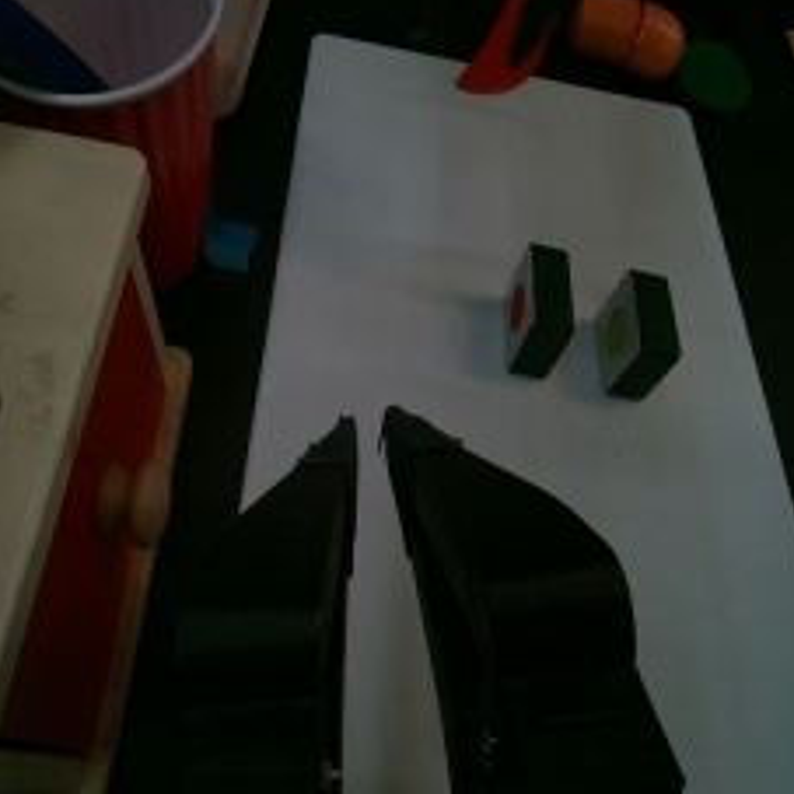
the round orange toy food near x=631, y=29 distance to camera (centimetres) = 35.4
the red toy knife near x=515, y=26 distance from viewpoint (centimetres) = 38.2
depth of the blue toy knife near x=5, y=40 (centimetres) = 15.9
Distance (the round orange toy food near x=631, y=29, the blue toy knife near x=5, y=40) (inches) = 14.1
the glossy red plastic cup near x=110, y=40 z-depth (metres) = 0.254
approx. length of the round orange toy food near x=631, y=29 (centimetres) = 7.5
